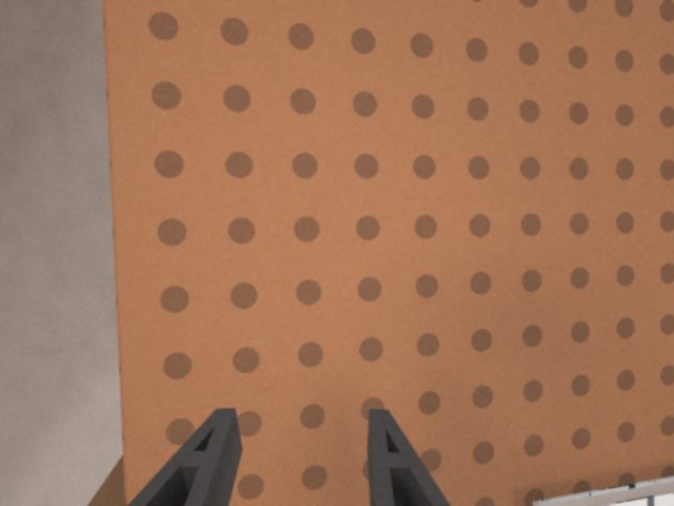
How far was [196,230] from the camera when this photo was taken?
0.16 metres

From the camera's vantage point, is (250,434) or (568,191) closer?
(250,434)

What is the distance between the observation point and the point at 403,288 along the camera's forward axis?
0.18m

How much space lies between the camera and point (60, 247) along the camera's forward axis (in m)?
0.58

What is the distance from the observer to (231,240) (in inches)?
6.53

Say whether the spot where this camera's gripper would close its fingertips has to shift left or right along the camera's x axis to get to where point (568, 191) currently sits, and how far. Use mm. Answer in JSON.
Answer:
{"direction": "right", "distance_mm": 128}

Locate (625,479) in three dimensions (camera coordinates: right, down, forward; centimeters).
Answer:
(15.8, 12.4, 20.5)

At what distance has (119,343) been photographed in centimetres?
16.0

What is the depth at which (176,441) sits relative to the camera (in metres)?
0.16

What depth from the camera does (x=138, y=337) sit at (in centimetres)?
16.0

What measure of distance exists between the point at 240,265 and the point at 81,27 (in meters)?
0.77

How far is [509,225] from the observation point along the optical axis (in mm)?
189

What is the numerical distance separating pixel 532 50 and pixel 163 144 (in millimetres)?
182

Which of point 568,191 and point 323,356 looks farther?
point 568,191

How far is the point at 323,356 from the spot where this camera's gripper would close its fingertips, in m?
0.08

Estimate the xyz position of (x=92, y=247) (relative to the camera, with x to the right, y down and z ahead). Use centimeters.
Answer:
(-43.9, -1.1, 68.7)

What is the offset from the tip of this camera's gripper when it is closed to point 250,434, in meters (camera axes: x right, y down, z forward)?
(-0.030, 0.037, 0.075)

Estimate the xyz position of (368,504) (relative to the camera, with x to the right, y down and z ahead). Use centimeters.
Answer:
(1.5, 11.9, 18.0)

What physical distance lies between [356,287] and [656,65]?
0.20m

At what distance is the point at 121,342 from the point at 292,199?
3.66 inches

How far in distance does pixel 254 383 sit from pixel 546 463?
0.16m

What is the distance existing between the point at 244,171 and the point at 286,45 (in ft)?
0.19

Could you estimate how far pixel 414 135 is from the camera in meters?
0.18
